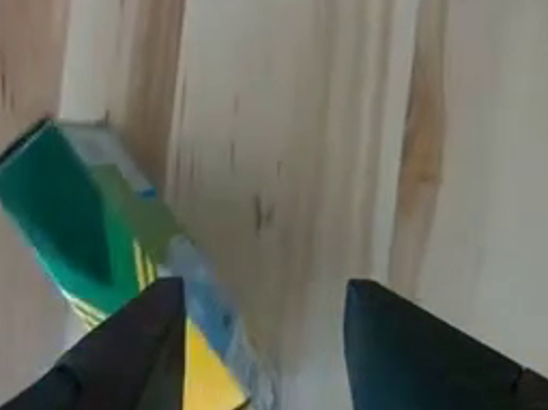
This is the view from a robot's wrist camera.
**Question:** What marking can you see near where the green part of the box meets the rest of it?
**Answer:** There are thin yellow stripes next to the green part.

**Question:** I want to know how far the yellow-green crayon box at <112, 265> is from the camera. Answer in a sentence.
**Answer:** The range from the camera to the yellow-green crayon box at <112, 265> is 197 millimeters.

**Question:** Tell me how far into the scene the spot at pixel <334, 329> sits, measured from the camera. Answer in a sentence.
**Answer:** Measured from the camera, the spot at pixel <334, 329> is 273 millimeters away.

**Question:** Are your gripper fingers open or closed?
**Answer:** Open, with a gap between them

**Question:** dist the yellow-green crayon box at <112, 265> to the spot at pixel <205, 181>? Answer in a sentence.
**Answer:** In the real scene, the yellow-green crayon box at <112, 265> and the spot at pixel <205, 181> are separated by 79 millimeters, point to point.

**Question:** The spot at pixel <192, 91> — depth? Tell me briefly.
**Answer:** The spot at pixel <192, 91> sits 268 millimeters from the camera.

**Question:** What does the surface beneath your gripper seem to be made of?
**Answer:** It seems to be made of wood.

